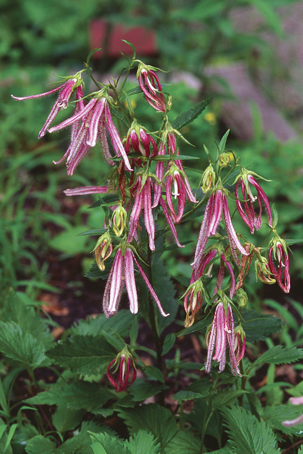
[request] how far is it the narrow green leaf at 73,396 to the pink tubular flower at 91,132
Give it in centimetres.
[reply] 27.5 cm
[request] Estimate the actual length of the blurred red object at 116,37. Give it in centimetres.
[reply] 17.1 cm
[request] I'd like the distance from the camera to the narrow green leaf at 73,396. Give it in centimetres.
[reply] 67.8 cm
